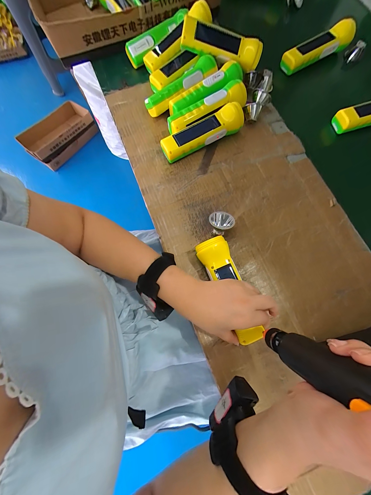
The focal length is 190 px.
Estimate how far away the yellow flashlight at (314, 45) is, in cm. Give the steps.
Endpoints: (280, 69), (356, 25)
Real span ≈ 20.5 cm
Span in the image = √((356 - 280)² + (69 - 25)²) = 88 px
Distance = focal length · real span / span in the image = 190 · 20.5 / 88 = 44.3 cm
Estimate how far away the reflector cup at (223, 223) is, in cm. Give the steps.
Endpoints: (208, 221), (235, 221)
Real span ≈ 4.7 cm
Span in the image = 235 - 208 = 27 px
Distance = focal length · real span / span in the image = 190 · 4.7 / 27 = 33.1 cm
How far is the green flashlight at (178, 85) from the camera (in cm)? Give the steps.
Endpoints: (148, 111), (215, 59)
Real span ≈ 18.1 cm
Span in the image = √((215 - 148)² + (111 - 59)²) = 85 px
Distance = focal length · real span / span in the image = 190 · 18.1 / 85 = 40.5 cm
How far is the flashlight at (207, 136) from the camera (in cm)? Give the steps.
Endpoints: (164, 155), (243, 112)
Real span ≈ 17.8 cm
Span in the image = √((243 - 164)² + (155 - 112)²) = 90 px
Distance = focal length · real span / span in the image = 190 · 17.8 / 90 = 37.6 cm
